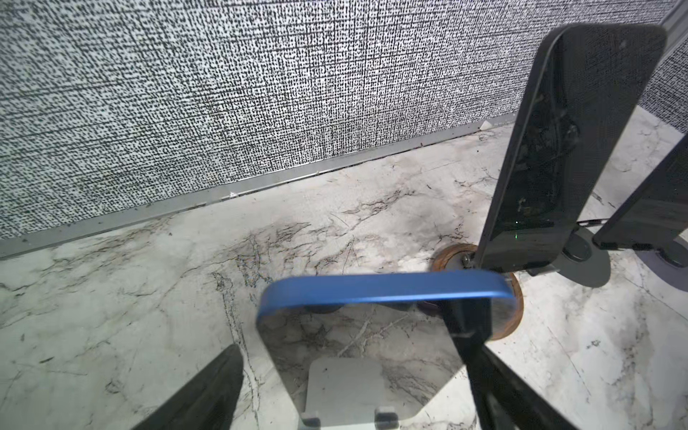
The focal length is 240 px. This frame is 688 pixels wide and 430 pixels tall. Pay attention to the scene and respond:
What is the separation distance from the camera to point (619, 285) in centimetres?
26.5

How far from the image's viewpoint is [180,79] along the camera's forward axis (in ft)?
0.760

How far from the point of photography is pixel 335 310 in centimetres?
5.9

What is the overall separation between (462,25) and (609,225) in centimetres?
26.7

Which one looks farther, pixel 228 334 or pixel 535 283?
pixel 535 283

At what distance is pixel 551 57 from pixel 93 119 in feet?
1.183

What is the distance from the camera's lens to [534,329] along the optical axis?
23.4 centimetres

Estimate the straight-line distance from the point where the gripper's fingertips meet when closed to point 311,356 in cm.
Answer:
2.4

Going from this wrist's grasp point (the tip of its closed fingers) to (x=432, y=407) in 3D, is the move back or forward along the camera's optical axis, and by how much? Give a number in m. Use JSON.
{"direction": "forward", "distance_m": 0.102}

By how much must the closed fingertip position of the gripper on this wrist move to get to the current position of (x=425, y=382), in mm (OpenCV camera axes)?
(32, 16, 12)

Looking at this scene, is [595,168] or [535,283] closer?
[595,168]

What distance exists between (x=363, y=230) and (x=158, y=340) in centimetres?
21.3

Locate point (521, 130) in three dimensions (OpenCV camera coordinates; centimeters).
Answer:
(9.3, -4.7, 13.4)

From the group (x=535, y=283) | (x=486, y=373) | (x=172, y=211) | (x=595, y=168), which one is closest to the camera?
(x=486, y=373)

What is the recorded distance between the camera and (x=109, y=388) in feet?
0.618

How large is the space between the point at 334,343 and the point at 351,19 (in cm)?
29.3

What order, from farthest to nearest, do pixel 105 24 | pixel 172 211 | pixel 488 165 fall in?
pixel 488 165 > pixel 172 211 > pixel 105 24

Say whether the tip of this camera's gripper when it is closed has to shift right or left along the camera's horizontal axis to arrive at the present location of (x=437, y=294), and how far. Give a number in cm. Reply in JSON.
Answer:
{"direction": "right", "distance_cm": 2.1}

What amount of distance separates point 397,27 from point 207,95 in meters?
0.221

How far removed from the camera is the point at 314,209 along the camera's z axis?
289mm

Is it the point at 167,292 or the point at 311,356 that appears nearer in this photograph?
the point at 311,356

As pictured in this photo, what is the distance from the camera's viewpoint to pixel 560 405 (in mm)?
203

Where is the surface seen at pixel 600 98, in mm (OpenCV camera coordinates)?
(134, -62, 130)

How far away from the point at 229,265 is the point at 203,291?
31 mm

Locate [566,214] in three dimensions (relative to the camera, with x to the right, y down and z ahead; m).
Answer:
(0.150, -0.005, 0.170)

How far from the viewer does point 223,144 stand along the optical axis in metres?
0.293

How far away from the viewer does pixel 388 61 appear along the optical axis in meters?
0.300
